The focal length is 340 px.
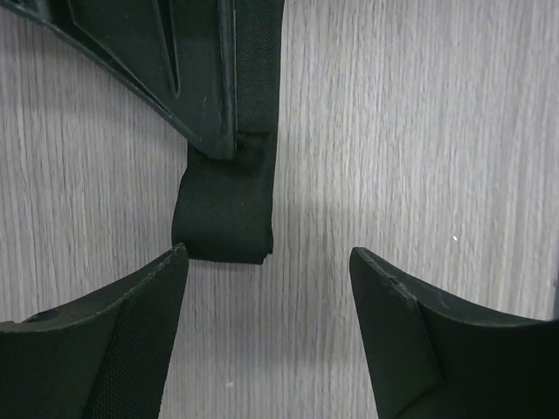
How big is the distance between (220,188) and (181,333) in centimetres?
8.6

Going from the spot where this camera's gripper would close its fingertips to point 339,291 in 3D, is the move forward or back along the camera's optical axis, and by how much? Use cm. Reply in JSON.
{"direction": "forward", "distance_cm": 3.2}

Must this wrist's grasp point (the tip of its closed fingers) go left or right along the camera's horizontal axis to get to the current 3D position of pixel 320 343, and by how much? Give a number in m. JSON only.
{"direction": "right", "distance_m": 0.025}

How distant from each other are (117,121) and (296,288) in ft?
0.41

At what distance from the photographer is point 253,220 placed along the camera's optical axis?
0.14 metres

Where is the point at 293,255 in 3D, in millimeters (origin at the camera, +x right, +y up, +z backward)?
(7, -23, -179)

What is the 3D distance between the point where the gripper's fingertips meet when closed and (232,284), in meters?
0.04

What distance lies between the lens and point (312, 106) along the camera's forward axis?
0.17 m

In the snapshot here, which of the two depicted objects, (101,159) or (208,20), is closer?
(208,20)

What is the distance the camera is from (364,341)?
0.13 metres

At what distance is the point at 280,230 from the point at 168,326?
0.08 meters

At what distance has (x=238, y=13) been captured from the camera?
131mm

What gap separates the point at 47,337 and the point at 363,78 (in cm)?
16.6

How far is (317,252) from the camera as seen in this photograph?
7.04 inches

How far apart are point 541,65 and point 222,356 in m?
0.22

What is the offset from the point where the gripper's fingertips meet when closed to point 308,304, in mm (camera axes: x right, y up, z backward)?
(18, -31, -32)

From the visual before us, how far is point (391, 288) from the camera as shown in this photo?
0.331 feet

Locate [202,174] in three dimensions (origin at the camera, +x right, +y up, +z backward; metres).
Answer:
(-0.034, 0.016, -0.149)

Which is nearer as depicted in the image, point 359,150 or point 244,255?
point 244,255

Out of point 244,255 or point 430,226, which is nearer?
point 244,255

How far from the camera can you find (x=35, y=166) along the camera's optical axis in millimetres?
172

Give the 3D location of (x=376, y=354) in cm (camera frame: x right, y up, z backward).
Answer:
(3.3, -4.9, -11.6)

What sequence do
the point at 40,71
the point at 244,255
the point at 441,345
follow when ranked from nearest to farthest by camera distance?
the point at 441,345
the point at 244,255
the point at 40,71

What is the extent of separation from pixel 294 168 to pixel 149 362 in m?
0.11

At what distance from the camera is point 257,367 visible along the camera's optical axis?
183 mm

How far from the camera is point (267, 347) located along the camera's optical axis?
0.599ft

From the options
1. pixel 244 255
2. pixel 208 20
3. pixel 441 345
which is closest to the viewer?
pixel 441 345
